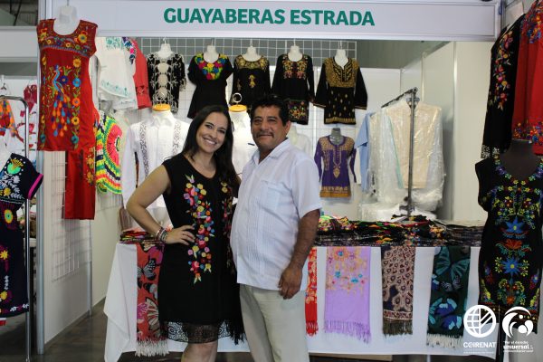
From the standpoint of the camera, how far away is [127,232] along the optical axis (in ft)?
10.5

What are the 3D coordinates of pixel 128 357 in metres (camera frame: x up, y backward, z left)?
(-1.18, -3.58, 0.96)

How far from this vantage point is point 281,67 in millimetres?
4469

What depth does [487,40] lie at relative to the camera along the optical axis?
3354 mm

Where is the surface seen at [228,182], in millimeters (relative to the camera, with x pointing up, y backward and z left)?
(-6, -2312, 186)

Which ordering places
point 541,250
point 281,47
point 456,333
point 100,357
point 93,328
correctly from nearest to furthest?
point 541,250 → point 456,333 → point 100,357 → point 93,328 → point 281,47

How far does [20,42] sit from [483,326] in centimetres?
382

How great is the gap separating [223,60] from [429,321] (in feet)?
8.45

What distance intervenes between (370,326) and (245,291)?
1.14 m

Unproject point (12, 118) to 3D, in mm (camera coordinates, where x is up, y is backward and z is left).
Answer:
(463, -3934, 1909)

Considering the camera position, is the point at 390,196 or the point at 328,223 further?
the point at 390,196

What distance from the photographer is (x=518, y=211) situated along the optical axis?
244cm

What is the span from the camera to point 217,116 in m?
2.23

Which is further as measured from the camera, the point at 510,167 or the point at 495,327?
the point at 495,327

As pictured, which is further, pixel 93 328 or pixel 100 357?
pixel 93 328

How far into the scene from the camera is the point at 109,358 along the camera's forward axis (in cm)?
300

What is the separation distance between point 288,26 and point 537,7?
4.60 ft

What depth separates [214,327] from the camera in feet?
7.25

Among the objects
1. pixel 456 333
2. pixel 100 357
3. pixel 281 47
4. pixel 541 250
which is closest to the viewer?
pixel 541 250

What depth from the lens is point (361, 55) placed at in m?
6.06

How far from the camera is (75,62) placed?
11.2 ft

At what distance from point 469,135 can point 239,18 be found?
204 cm

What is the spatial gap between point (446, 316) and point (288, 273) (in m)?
1.42
